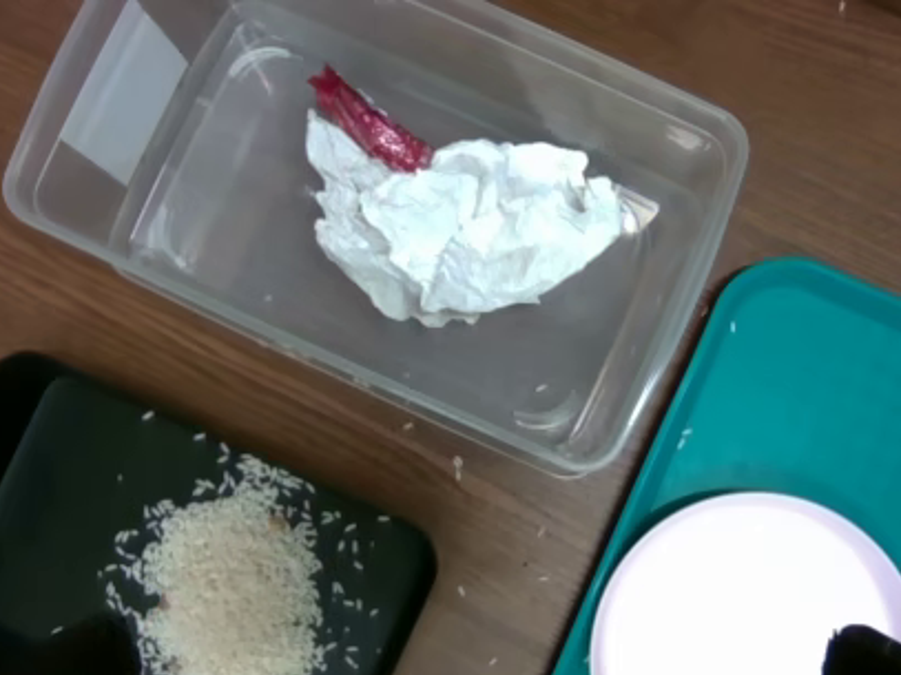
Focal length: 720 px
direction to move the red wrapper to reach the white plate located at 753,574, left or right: right
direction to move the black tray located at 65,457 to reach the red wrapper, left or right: right
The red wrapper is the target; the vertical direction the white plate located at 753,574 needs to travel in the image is up.
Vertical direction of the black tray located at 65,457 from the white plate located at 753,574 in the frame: up
